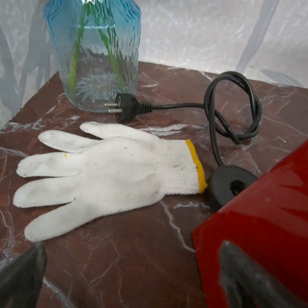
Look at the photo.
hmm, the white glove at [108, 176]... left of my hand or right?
Left
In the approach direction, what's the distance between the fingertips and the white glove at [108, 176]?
Approx. 4.0 inches
